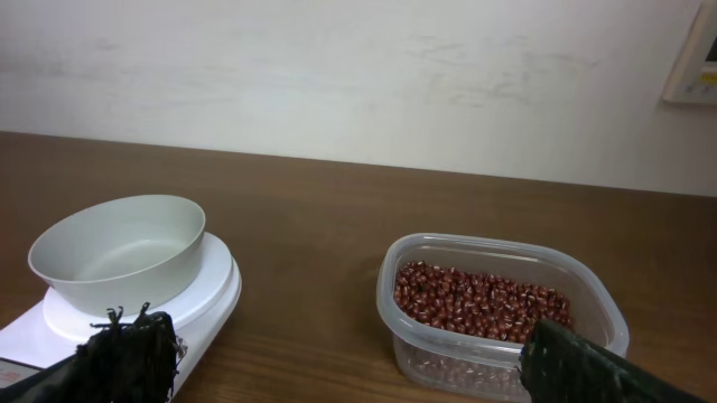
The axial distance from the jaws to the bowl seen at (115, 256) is 20 cm.
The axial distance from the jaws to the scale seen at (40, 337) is 13 cm.
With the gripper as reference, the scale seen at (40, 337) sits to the left.
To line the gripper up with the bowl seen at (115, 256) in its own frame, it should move 22 cm to the left and 11 cm down.
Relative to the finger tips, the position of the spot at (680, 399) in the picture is lower.
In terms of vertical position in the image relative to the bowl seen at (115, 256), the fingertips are further down.
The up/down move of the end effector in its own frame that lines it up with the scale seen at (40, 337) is 13 cm down.
